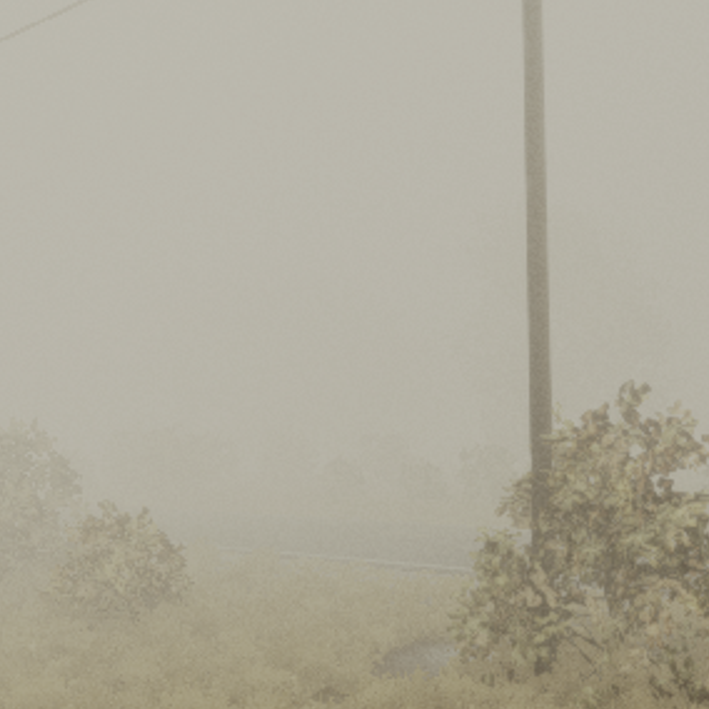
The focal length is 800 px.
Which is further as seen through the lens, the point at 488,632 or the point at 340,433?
the point at 340,433

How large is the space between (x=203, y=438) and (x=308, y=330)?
33599 millimetres

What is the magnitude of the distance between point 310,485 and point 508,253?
19.0m

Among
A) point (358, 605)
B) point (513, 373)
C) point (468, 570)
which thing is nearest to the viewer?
point (358, 605)

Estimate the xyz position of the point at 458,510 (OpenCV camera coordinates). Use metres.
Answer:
(3.94, 5.87, 29.02)

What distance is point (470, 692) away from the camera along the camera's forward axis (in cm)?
873

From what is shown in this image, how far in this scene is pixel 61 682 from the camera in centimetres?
931

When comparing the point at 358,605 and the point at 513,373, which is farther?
the point at 513,373

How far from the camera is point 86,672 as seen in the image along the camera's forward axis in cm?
1049

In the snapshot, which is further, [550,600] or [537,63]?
[537,63]

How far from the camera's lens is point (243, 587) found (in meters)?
15.5

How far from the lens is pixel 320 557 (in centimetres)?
1967

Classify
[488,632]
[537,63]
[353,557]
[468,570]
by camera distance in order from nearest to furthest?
[488,632]
[537,63]
[468,570]
[353,557]

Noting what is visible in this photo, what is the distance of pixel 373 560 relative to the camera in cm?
1881

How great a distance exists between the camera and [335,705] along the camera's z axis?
924 cm

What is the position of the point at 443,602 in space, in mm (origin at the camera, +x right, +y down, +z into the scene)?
(1625, 4507, 13911)

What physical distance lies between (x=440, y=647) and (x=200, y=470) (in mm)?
29808

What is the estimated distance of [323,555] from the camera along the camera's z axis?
65.2 ft

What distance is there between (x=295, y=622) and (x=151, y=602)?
2910 millimetres

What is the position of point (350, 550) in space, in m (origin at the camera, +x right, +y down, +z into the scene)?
(0.01, 5.06, 20.26)
